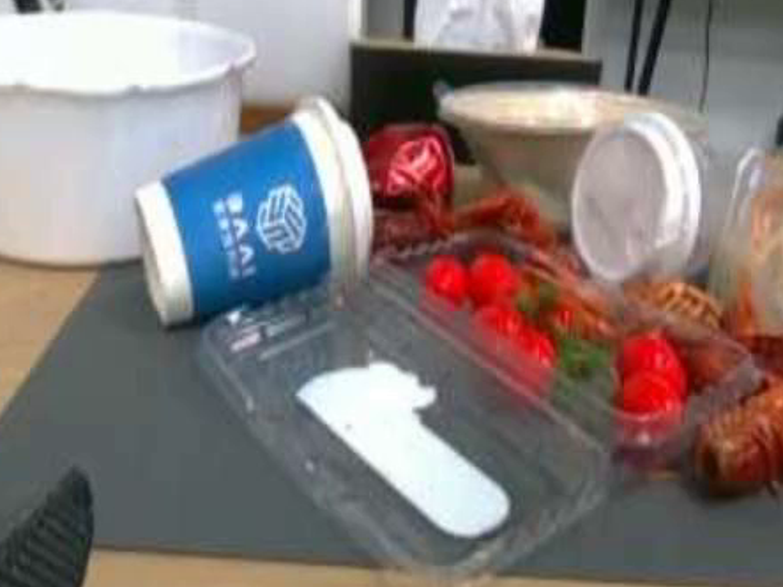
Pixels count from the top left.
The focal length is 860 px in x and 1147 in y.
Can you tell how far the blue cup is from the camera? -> 0.446 meters.
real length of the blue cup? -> 0.120 meters.
